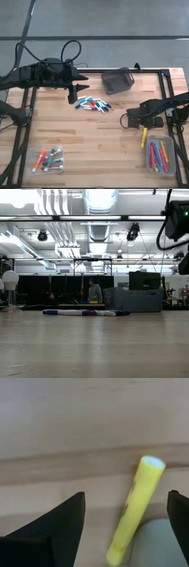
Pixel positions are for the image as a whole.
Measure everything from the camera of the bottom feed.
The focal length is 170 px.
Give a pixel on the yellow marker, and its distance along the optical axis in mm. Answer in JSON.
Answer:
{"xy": [135, 509], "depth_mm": 145}

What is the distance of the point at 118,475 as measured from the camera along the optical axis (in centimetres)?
14.1

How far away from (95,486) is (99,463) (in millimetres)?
23

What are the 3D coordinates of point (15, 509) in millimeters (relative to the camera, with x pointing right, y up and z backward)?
(-70, -33, -162)

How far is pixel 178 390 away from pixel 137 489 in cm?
7.6

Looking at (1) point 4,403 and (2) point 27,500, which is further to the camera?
(2) point 27,500

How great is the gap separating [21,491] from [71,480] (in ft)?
0.144

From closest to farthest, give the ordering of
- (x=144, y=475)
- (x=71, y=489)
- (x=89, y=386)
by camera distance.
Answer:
(x=89, y=386), (x=144, y=475), (x=71, y=489)

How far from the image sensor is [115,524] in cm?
17.0

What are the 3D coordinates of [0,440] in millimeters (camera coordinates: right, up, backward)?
(-65, 23, -127)

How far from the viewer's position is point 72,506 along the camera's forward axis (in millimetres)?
85

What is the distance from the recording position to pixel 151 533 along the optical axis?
15.7cm

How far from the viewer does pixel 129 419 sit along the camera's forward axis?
0.116 m

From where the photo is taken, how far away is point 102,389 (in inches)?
4.22

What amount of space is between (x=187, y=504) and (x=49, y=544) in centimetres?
6.7

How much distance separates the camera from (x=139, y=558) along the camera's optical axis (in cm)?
15.3

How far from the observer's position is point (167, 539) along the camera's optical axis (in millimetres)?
143

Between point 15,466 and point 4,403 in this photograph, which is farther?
point 15,466
